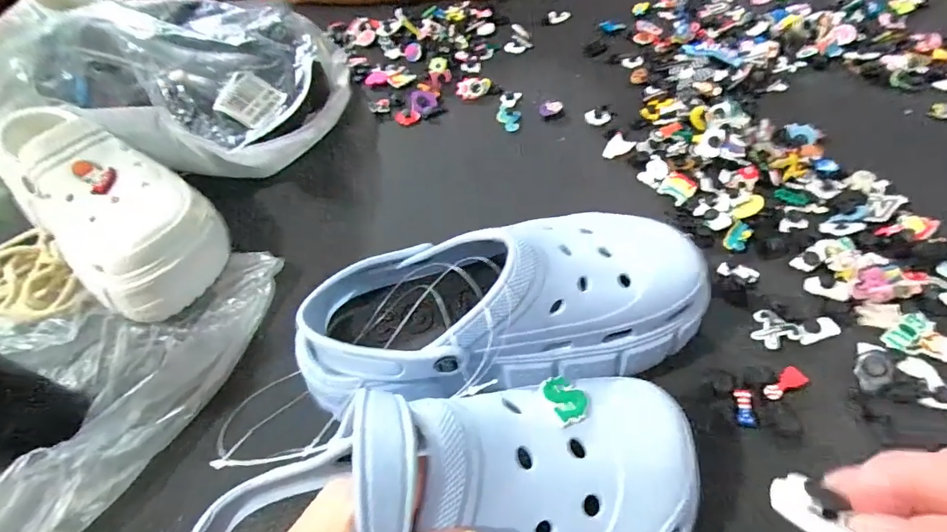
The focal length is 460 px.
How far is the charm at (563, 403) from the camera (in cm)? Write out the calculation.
Opposite edges: (551, 378), (581, 420)
Real size ≈ 2.6 cm
Size in the image = sqrt((581 - 551)^2 + (420 - 378)^2) = 52 px
Distance = focal length * real size / size in the image = 460 * 2.6 / 52 = 23.0 cm
